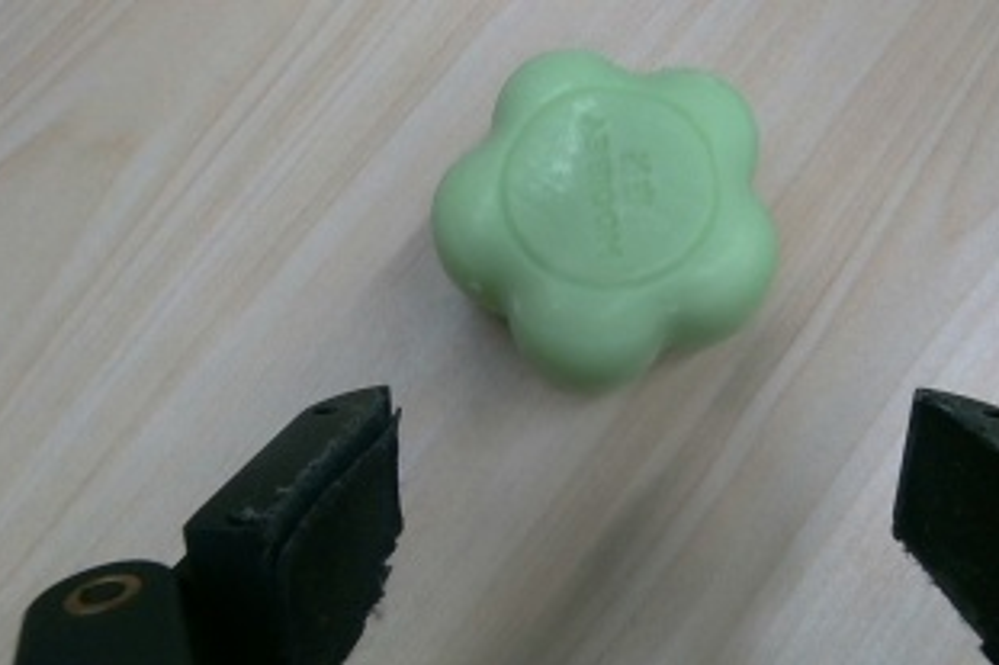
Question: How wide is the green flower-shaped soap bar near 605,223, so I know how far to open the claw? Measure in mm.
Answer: Approximately 62 mm.

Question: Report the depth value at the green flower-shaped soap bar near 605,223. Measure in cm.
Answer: I'd estimate 12.2 cm.

